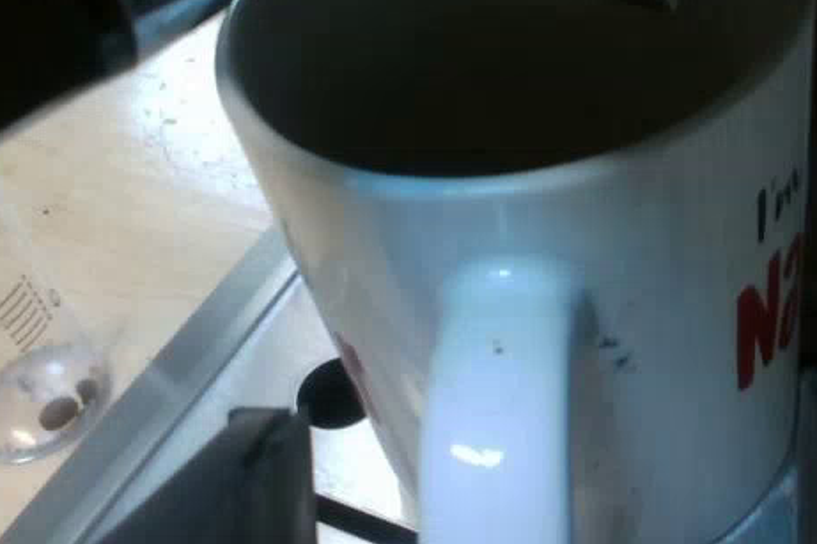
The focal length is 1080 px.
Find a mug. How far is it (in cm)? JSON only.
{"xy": [534, 181], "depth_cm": 11.9}
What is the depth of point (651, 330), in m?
0.14
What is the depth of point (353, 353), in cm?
15.5
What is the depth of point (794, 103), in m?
0.14
